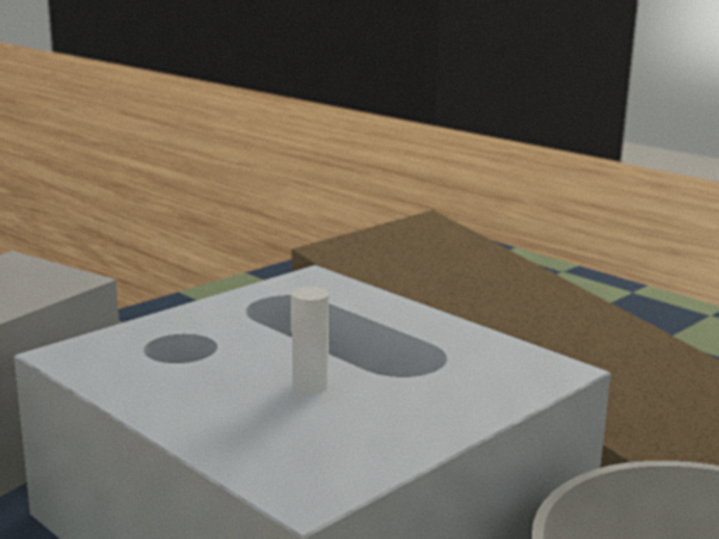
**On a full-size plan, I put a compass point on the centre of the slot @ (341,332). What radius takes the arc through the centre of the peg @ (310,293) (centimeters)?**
approximately 3.7 cm

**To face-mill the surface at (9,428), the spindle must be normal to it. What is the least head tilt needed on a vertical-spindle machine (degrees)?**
approximately 90°

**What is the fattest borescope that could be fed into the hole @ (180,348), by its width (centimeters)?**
approximately 2.0 cm

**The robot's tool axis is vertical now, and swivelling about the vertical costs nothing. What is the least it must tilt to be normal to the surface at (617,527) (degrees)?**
approximately 72°

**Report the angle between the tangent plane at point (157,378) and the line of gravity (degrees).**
approximately 90°

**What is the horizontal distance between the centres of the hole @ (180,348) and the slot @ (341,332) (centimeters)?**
approximately 4.6 cm

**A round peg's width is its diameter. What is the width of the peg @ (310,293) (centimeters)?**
approximately 0.9 cm

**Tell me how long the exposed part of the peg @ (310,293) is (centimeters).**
approximately 2.6 cm

